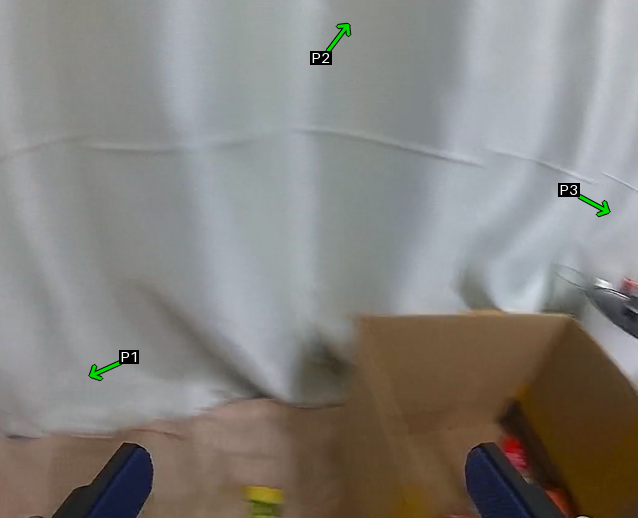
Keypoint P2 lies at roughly 9.4 in from the camera.
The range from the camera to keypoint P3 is 20.6 in.
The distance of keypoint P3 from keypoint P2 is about 22.2 in.
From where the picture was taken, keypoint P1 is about 13.4 in away.
